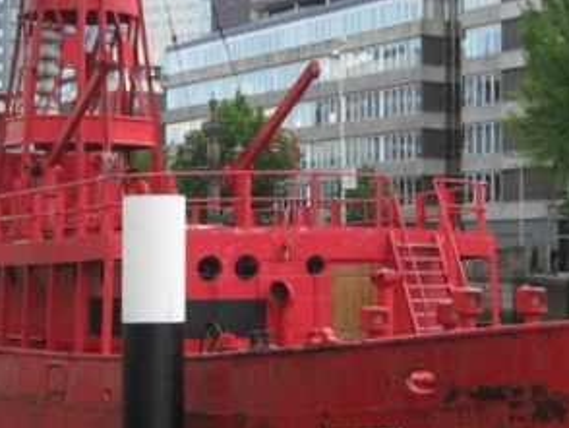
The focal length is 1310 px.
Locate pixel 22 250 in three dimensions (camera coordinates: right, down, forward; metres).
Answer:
(-3.82, 0.54, 19.05)

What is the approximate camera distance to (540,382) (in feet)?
40.1

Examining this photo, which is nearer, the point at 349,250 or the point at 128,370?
the point at 128,370

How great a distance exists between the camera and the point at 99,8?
23213mm

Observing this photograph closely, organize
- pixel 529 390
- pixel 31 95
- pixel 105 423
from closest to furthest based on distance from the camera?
pixel 529 390 → pixel 105 423 → pixel 31 95

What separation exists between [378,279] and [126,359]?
4461 mm

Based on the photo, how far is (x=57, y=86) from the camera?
23531 millimetres

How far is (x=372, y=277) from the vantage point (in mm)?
16991

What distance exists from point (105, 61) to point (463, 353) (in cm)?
792

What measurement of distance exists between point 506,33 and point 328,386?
67432 mm

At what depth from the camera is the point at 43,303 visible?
19.8 metres

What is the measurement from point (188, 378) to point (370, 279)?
3209 millimetres

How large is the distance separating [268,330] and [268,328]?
1.25m

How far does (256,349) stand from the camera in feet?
46.2

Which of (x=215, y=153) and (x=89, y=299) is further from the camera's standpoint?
(x=215, y=153)

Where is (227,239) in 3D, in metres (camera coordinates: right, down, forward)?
(-0.72, 0.32, 16.52)

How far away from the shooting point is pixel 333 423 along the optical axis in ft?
43.5

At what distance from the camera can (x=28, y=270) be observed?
19371mm

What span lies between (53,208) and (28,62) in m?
5.17

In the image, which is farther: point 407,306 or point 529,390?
point 407,306

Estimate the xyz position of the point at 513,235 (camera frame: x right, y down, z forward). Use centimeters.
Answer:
(1387, 128, 7941)

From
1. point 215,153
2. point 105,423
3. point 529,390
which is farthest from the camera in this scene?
point 215,153

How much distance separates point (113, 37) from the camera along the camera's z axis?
24.8 m
